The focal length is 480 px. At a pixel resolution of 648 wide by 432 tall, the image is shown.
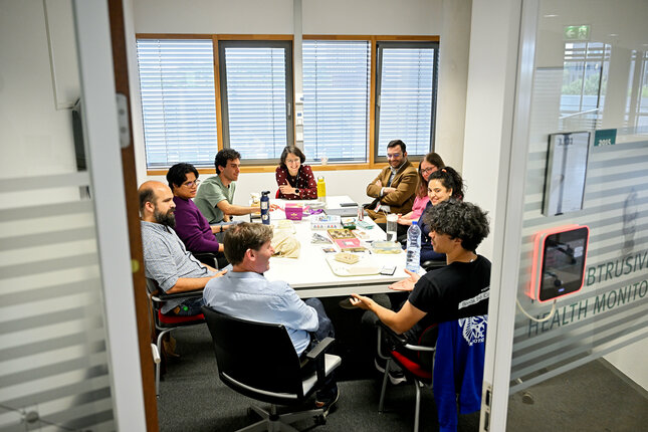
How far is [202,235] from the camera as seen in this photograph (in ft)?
12.4

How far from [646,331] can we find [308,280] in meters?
1.76

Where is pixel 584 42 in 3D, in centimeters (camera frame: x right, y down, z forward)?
(72, -48, 133)

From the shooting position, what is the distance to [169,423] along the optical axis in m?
2.80

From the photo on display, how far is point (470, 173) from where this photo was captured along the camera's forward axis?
5645 mm

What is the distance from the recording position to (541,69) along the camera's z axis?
122cm

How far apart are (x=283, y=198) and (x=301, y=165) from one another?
0.43 meters

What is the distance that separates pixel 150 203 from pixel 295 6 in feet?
13.2

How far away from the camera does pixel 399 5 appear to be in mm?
6324

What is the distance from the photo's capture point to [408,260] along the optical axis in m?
3.21

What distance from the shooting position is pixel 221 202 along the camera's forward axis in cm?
462

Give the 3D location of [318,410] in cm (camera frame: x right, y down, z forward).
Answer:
(-3, 110, 273)

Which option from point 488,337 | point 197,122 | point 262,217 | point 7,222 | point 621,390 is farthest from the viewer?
point 197,122

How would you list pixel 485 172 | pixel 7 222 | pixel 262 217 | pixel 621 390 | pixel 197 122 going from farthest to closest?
pixel 197 122 > pixel 485 172 > pixel 262 217 > pixel 621 390 > pixel 7 222

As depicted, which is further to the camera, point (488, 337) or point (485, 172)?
point (485, 172)

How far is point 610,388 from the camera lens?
1.67 m

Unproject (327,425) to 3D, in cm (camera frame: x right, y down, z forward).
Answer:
(2, 121, 278)

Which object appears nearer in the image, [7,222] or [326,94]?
[7,222]

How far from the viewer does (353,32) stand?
20.7 ft

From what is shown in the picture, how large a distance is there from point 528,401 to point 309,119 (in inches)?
220

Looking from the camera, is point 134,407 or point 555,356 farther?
point 555,356

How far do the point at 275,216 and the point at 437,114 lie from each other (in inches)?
122

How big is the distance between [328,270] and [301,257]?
330 millimetres
